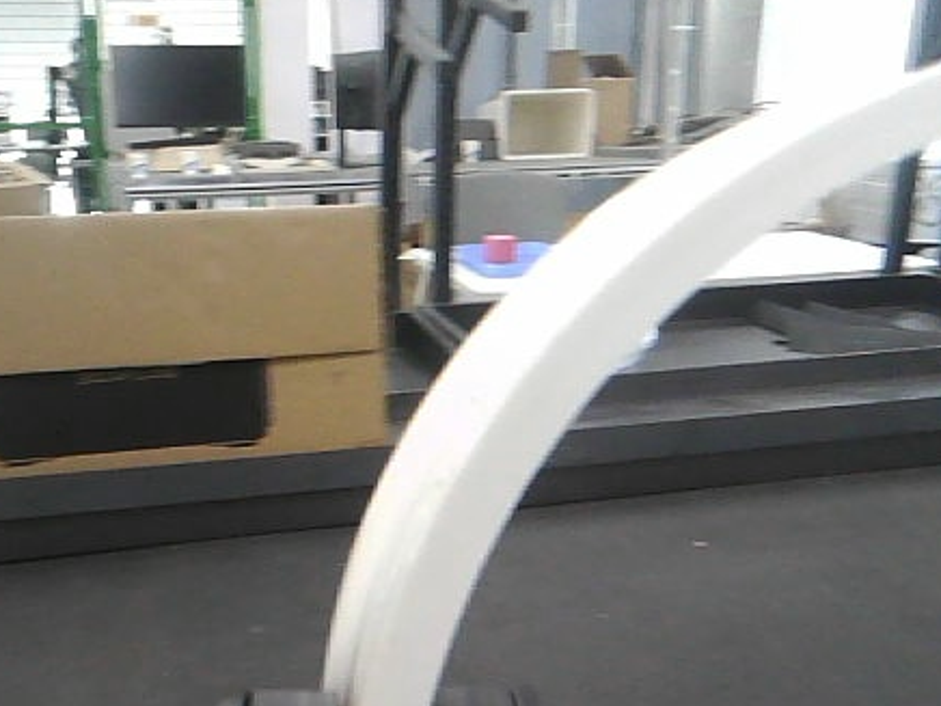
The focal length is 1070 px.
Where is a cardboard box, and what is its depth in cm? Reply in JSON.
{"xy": [106, 342], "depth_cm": 85.2}
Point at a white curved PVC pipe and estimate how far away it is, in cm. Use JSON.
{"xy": [601, 309], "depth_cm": 9.1}
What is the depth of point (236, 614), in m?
0.827
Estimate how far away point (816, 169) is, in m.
0.092
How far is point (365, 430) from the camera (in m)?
0.927
